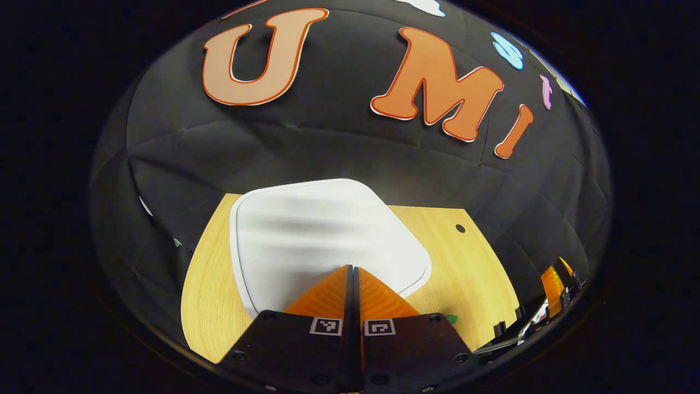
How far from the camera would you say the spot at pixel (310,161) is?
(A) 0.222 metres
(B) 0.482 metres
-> B
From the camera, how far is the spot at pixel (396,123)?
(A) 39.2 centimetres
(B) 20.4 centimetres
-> A
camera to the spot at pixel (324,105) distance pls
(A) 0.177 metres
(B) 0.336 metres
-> B
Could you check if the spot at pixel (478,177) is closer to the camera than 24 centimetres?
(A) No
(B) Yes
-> A
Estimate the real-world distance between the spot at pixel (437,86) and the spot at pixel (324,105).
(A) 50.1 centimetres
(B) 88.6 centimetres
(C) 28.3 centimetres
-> C
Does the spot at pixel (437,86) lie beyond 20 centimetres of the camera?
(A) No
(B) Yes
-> B
